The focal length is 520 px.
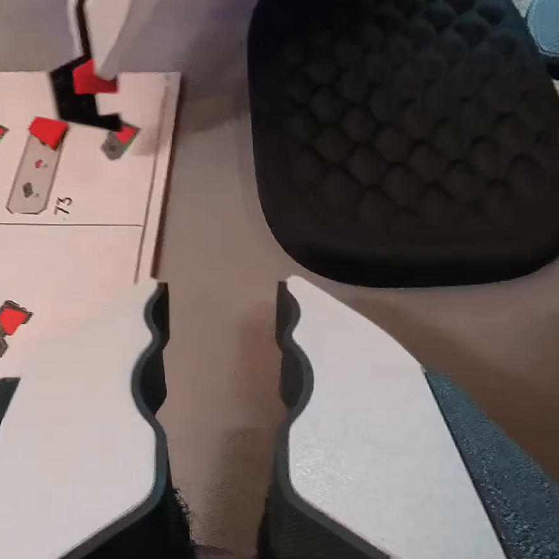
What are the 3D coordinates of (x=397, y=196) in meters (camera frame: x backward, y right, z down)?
(-0.201, 0.041, -0.029)

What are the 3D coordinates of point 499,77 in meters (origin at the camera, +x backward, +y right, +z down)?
(-0.235, 0.088, -0.082)

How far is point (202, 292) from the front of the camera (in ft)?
0.64

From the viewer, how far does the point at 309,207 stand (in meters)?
0.20

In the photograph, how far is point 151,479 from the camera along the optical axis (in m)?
0.07

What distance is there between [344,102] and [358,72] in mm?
19

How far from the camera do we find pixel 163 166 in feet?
0.73

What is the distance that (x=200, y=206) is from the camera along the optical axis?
21.6cm

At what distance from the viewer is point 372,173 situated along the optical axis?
0.21 metres

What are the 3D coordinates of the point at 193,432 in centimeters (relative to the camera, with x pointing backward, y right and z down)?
(-16.6, -3.0, 5.1)

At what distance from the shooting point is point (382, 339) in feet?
0.34

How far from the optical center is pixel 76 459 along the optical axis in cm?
7.3

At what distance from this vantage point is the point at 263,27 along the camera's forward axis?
25.2cm
